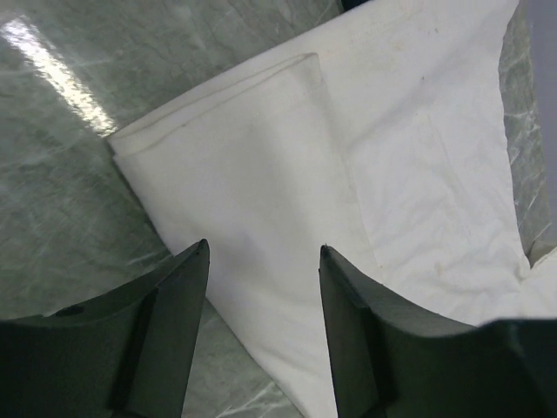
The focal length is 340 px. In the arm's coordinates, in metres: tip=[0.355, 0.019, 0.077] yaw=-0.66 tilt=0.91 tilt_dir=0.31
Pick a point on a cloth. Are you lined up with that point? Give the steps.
Cloth: at (354, 139)
Where the gripper would land if lowered straight down: (203, 225)
Error right in the picture ≈ 0.111 m
Error up in the picture ≈ 0.052 m
Picture right, in the arm's axes = (cos(yaw), sin(yaw)) = (cos(-0.66), sin(-0.66)) = (0.790, -0.613)
Picture up, in the arm's axes = (-sin(yaw), cos(yaw)) = (0.613, 0.790)
Move = error right · picture right + error up · picture up = 0.111 · (0.790, -0.613) + 0.052 · (0.613, 0.790) = (0.120, -0.027) m
Target = tip + move = (0.355, 0.019) + (0.120, -0.027) = (0.475, -0.008) m
Distance to move = √(0.120² + (-0.027)²) = 0.123 m
Lined up (within 0.02 m)? 0.123 ≥ 0.02, so no
